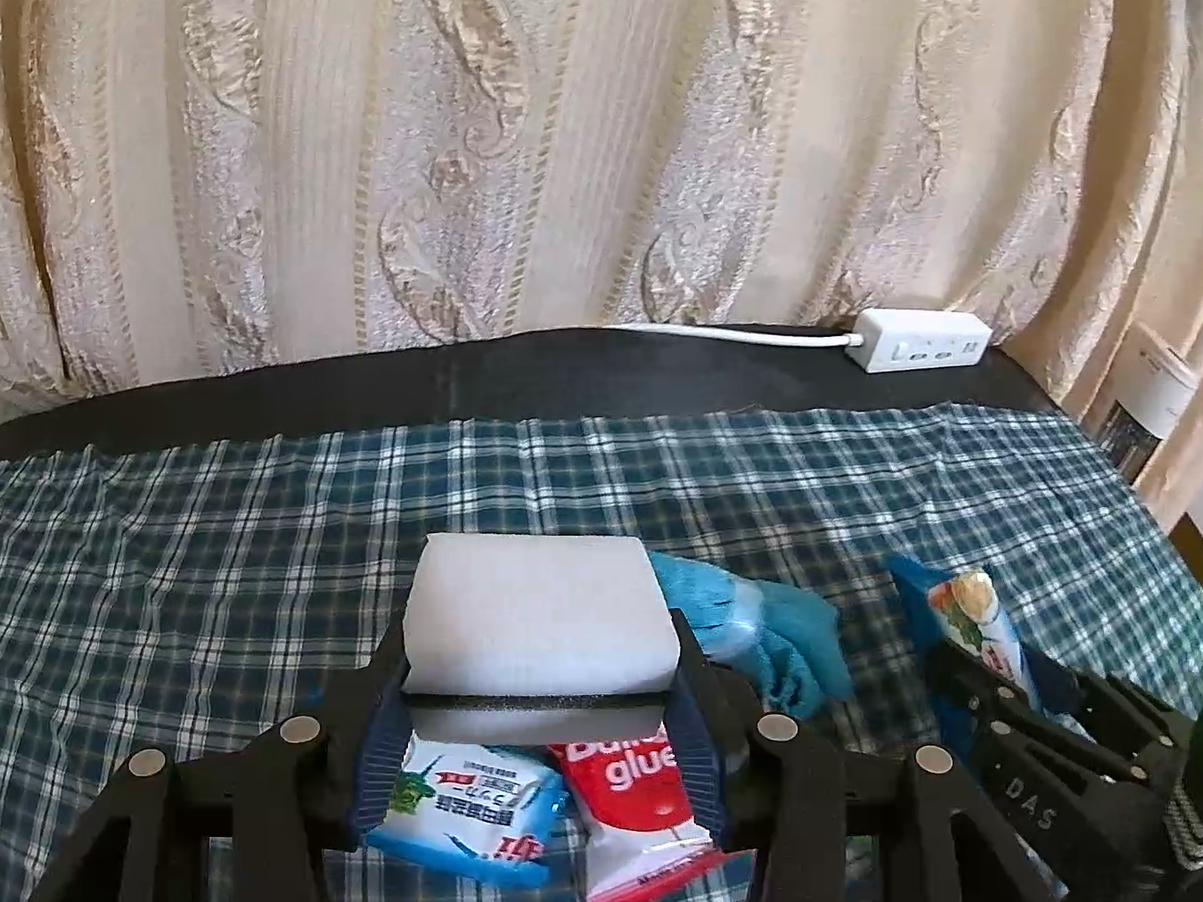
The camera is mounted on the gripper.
the blue cracker packet seen at (464, 821) depth (from camera) (millimeters) = 142
the red-and-white glue pouch seen at (642, 816) camera depth (millimeters) = 144
gripper opening for the white sponge block seen at (536, 620) (millimeters) = 52
the dark table seen at (540, 380) ↔ the blue cloth seen at (772, 638) distance (millimeters) = 222
